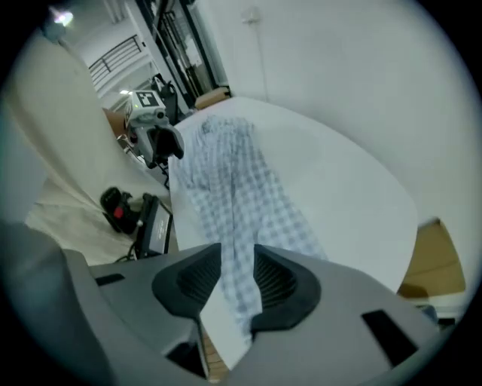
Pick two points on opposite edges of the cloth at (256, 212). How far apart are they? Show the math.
Real span ≈ 19.1 cm
Edges: (207, 237), (287, 197)
Span in pixels = √((287 - 207)² + (237 - 197)²) = 89 px
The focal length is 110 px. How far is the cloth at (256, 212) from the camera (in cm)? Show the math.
Distance from the camera = focal length · real span / span in pixels = 110 · 19.1 / 89 = 23.6 cm
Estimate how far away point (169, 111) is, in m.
1.08
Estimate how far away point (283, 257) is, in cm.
6.9
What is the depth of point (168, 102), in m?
1.05
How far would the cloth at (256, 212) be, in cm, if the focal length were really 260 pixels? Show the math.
Distance from the camera = focal length · real span / span in pixels = 260 · 19.1 / 89 = 55.8 cm
